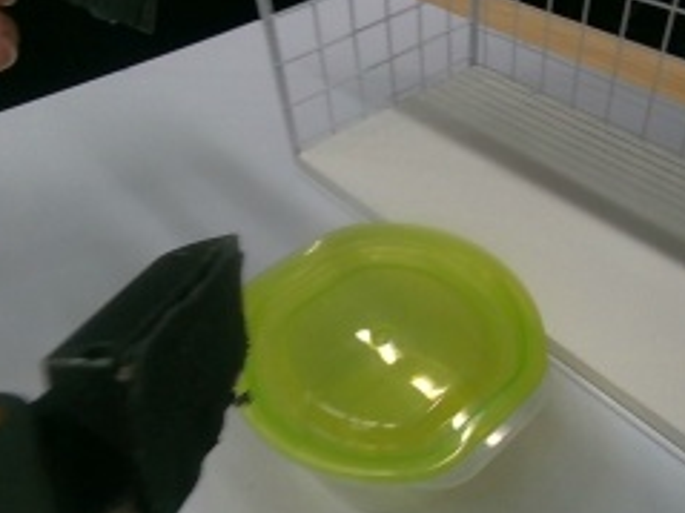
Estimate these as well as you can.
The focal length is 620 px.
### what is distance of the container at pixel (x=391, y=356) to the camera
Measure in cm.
approx. 20.8 centimetres

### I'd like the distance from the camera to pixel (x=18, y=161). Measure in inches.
approx. 16.9 inches

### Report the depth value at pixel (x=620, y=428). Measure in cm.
approx. 23.8 centimetres

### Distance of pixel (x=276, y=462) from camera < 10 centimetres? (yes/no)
no

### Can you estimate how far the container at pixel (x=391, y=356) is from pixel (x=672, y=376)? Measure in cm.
approx. 11.7 centimetres

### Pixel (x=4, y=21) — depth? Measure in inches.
approx. 7.7 inches

